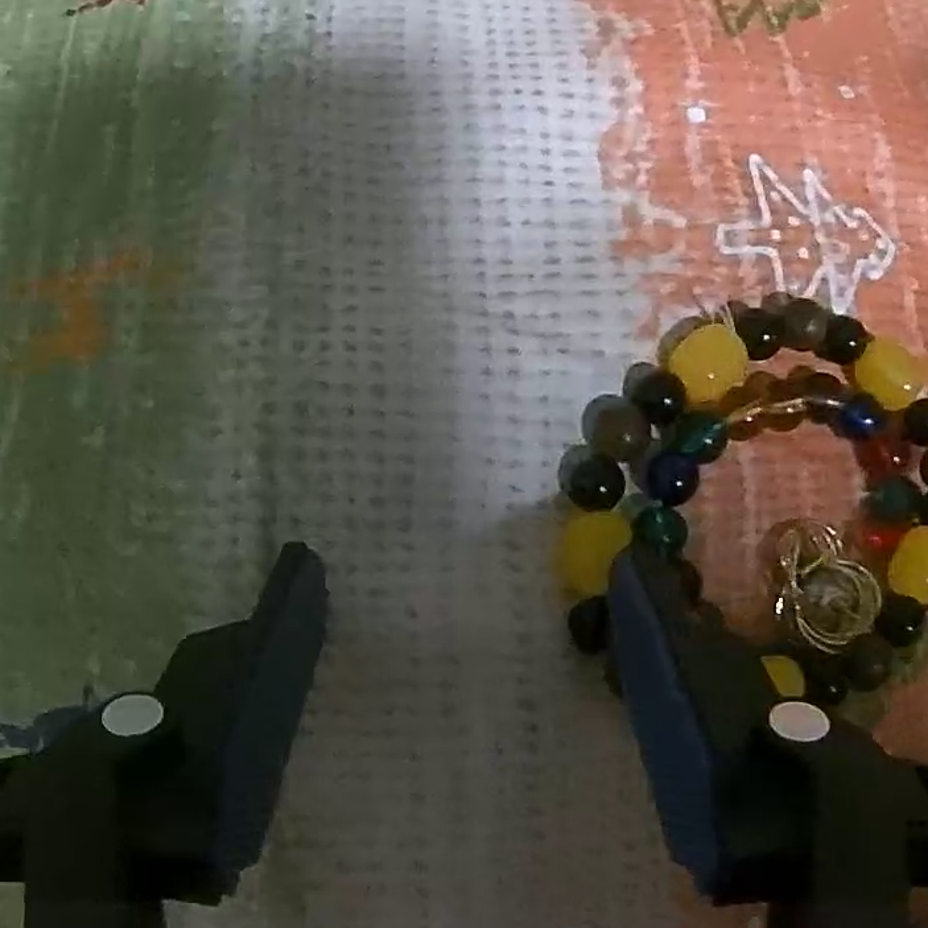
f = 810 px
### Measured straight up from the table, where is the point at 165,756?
Its height is 0.049 meters.

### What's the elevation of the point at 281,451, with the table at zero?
It's 0.000 meters up.

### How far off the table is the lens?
The camera is at 0.133 meters.

